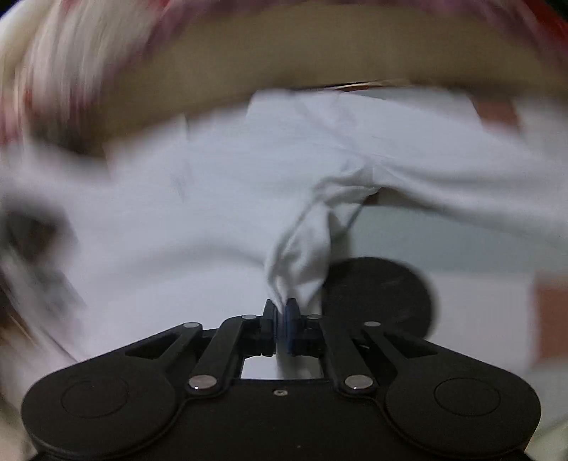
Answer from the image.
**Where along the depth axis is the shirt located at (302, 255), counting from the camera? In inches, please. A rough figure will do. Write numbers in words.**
Seven inches.

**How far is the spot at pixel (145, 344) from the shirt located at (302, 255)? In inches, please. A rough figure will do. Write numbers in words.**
Four inches.

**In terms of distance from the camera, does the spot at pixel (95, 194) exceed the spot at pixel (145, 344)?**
Yes.

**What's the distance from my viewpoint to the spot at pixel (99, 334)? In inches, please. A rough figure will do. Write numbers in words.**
Ten inches.

